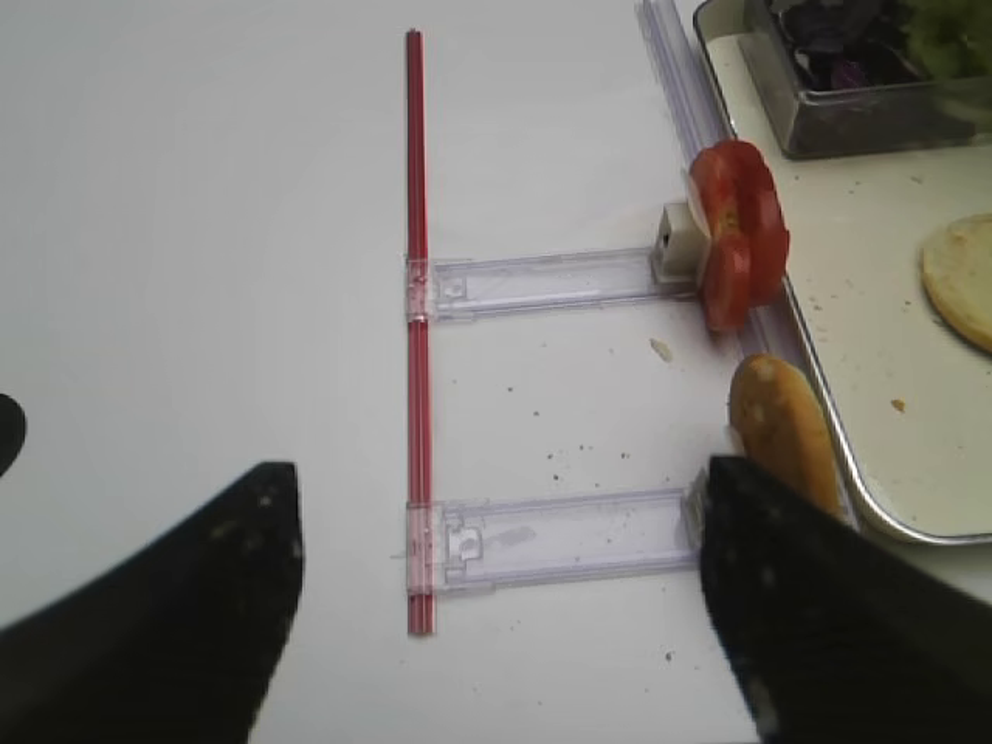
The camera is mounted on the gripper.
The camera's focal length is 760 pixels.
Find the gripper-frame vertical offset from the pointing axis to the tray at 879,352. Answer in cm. down by 6.4 cm
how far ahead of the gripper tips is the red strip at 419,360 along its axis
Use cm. 22.6 cm
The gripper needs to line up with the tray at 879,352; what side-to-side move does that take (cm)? right by 17.6 cm
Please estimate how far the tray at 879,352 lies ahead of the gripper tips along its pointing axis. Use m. 0.219 m
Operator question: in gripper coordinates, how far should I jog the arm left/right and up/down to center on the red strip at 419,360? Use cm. left by 3.6 cm / down by 7.0 cm
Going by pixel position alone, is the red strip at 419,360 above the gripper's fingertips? yes
